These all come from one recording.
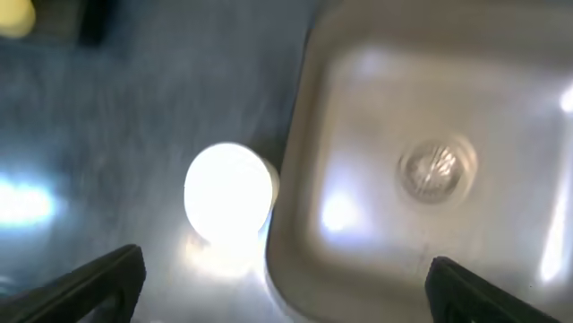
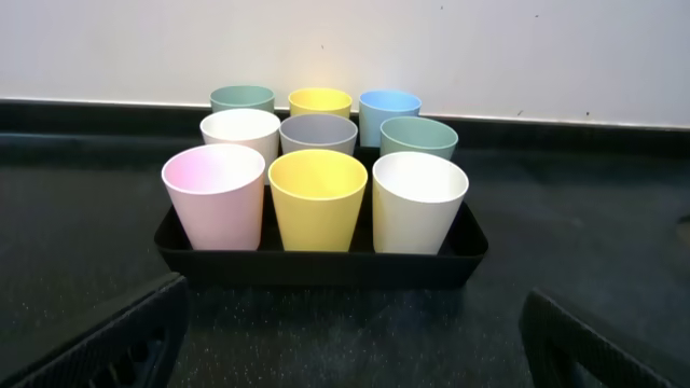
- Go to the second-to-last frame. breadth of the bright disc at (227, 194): 0.074 m
